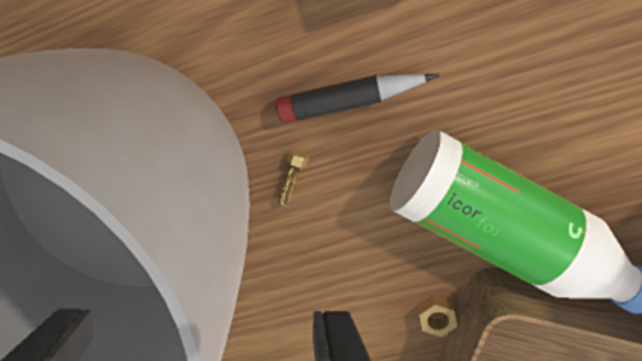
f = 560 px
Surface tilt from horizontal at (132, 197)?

90 deg

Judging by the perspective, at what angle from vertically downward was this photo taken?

24 deg

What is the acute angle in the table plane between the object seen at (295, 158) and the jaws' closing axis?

73 deg

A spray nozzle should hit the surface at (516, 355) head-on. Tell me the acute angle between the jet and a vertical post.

0 deg

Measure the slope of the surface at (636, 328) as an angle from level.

90 deg

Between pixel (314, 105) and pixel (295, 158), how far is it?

42 millimeters

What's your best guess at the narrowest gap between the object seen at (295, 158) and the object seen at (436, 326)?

131 millimeters

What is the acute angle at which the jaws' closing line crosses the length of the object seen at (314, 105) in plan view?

15 deg

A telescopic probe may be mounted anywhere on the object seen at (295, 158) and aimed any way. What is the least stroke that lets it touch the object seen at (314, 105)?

22 millimeters

